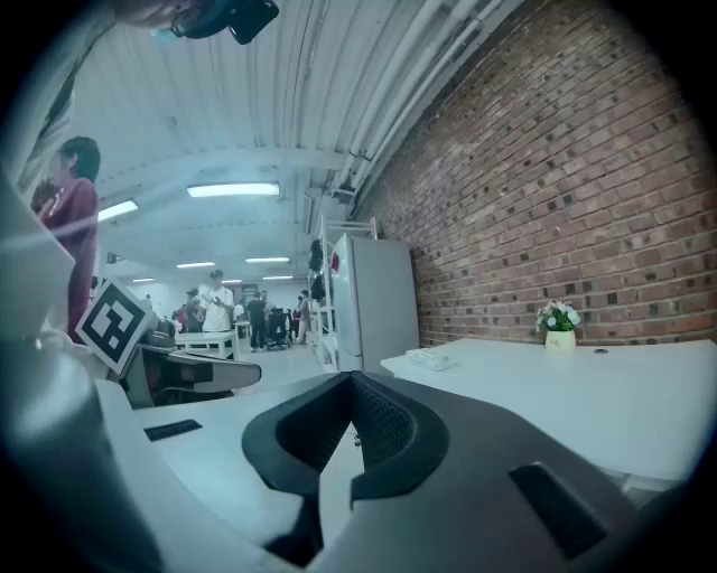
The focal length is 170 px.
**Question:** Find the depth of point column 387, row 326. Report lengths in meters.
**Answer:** 1.17 m

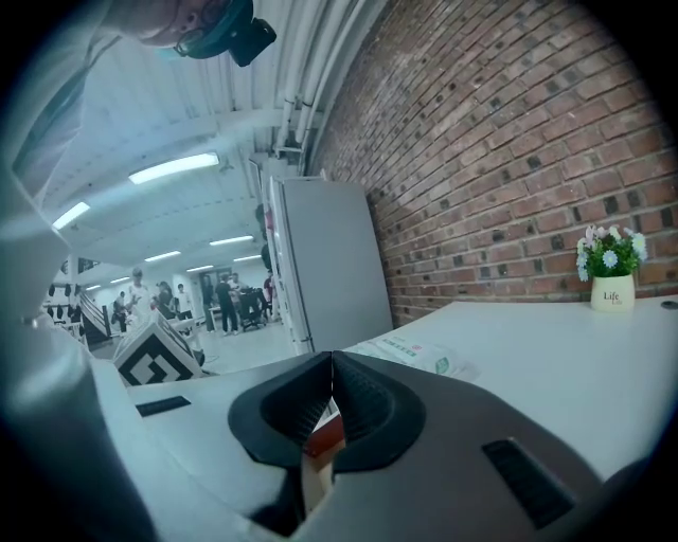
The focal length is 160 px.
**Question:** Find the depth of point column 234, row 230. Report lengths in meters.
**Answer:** 3.55 m

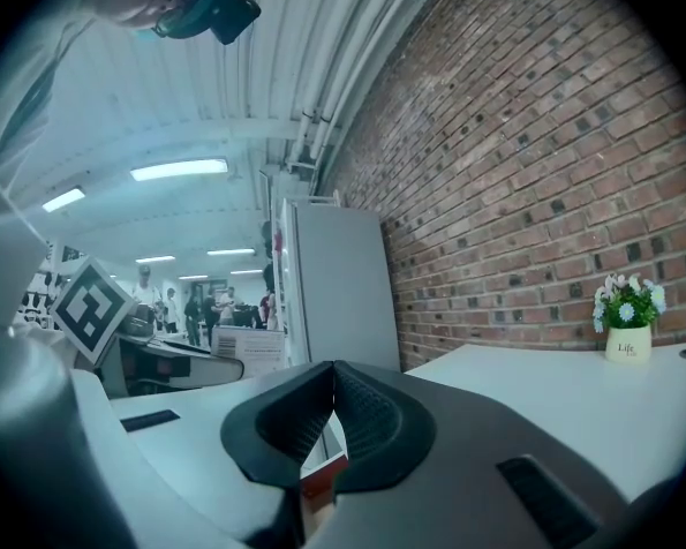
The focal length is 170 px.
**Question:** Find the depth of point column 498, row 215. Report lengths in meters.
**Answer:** 0.46 m

